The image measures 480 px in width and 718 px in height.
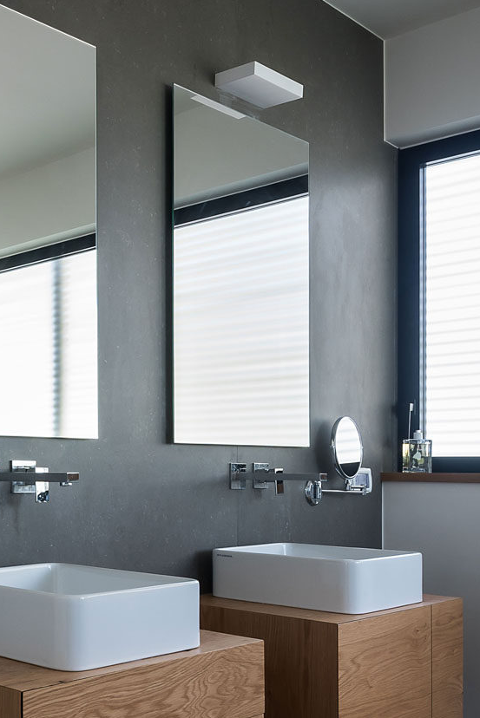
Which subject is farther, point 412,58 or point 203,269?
point 412,58

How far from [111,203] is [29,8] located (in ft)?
1.60

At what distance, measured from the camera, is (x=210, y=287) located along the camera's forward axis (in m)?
2.58

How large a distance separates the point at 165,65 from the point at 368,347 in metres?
1.24

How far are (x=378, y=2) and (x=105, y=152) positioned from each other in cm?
134

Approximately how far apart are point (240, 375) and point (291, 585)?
2.11ft

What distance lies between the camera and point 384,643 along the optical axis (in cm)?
222

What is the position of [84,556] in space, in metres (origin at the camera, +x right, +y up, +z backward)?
(-0.37, -0.48, -2.17)

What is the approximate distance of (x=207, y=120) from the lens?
2.59 metres

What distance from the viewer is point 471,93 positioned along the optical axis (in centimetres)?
318

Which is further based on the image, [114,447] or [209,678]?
[114,447]

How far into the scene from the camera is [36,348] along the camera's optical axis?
2115mm

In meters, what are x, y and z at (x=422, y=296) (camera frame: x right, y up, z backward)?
(0.67, 0.23, -3.36)

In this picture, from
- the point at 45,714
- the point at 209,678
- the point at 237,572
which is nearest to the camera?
the point at 45,714

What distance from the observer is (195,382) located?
2.51 meters

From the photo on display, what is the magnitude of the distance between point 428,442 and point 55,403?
1546 millimetres

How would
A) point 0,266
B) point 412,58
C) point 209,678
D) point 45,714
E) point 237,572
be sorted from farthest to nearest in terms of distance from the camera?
1. point 412,58
2. point 237,572
3. point 0,266
4. point 209,678
5. point 45,714

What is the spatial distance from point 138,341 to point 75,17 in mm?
811

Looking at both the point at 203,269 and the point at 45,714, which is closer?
the point at 45,714

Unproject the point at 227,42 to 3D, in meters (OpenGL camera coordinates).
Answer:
(-0.04, 0.93, -2.71)

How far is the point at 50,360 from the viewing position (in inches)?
84.1

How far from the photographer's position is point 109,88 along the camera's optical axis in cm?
233

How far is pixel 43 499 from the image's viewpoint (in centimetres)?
197
